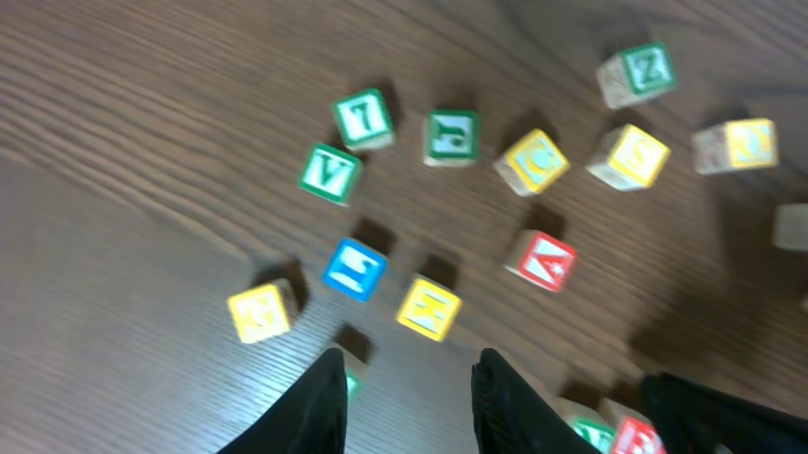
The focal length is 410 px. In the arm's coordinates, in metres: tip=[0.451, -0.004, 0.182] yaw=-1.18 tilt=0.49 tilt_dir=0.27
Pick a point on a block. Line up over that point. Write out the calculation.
Block: pixel (532, 164)
Spot straight below the gripper: (388, 283)
Error right in the picture ≈ 0.088 m
Error up in the picture ≈ 0.079 m
Picture right, in the arm's axes = (cos(yaw), sin(yaw)) = (cos(-1.18), sin(-1.18)) = (0.381, -0.925)
Picture up, in the arm's axes = (-sin(yaw), cos(yaw)) = (0.925, 0.381)
Move = error right · picture right + error up · picture up = 0.088 · (0.381, -0.925) + 0.079 · (0.925, 0.381) = (0.107, -0.051) m
New position = tip + move = (0.451, -0.004) + (0.107, -0.051) = (0.558, -0.055) m
Length of the move = √(0.107² + (-0.051)²) = 0.119 m
Lined up already (within 0.02 m)? 0.119 ≥ 0.02, so no
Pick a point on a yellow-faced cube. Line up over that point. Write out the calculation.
Yellow-faced cube: pixel (431, 308)
Spot straight below the gripper: (388, 283)
Error right in the picture ≈ 0.026 m
Error up in the picture ≈ -0.012 m
Picture right, in the arm's axes = (cos(yaw), sin(yaw)) = (cos(-1.18), sin(-1.18)) = (0.381, -0.925)
Picture up, in the arm's axes = (-sin(yaw), cos(yaw)) = (0.925, 0.381)
Move = error right · picture right + error up · picture up = 0.026 · (0.381, -0.925) + (-0.012) · (0.925, 0.381) = (-0.001, -0.029) m
New position = tip + move = (0.451, -0.004) + (-0.001, -0.029) = (0.450, -0.033) m
Length of the move = √((-0.001)² + (-0.029)²) = 0.029 m
Lined up already (within 0.02 m)? 0.029 ≥ 0.02, so no
